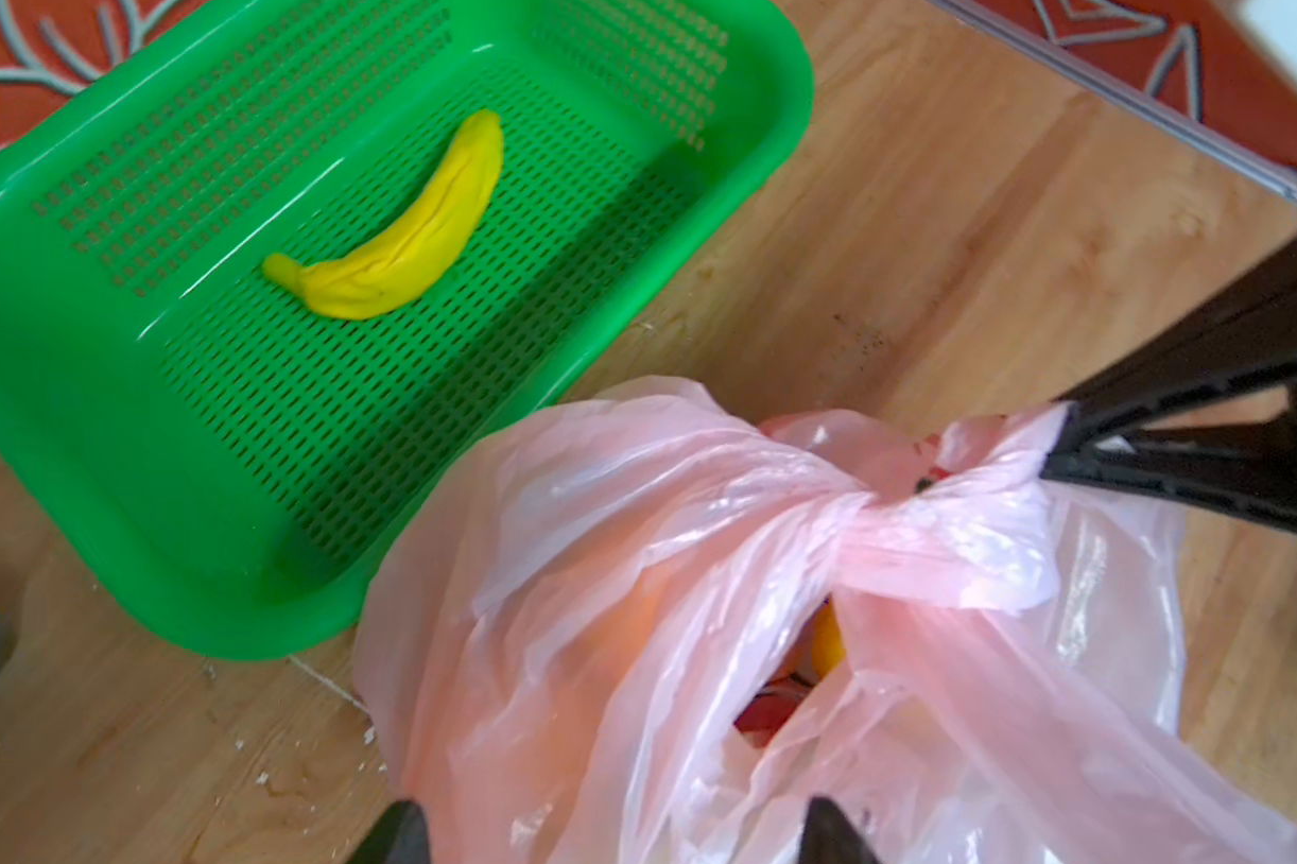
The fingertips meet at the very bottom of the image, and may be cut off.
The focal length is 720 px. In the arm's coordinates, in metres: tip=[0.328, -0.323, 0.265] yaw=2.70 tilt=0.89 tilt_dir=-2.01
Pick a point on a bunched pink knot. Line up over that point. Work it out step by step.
Bunched pink knot: at (894, 512)
Spot straight below the gripper: (601, 812)
Error right in the image: about 0.070 m
Error up in the image: about 0.061 m
Image right, in the arm's axes = (cos(yaw), sin(yaw)) = (cos(2.70), sin(2.70)) = (-0.904, 0.427)
Image up, in the arm's axes = (-sin(yaw), cos(yaw)) = (-0.427, -0.904)
Move = error right * image right + error up * image up = 0.070 * (-0.904, 0.427) + 0.061 * (-0.427, -0.904) = (-0.089, -0.025) m
New position = tip + move = (0.328, -0.323) + (-0.089, -0.025) = (0.239, -0.348) m
Distance to move = sqrt((-0.089)^2 + (-0.025)^2) = 0.092 m
Lined up before the move (within 0.02 m)? 0.092 >= 0.02, so no
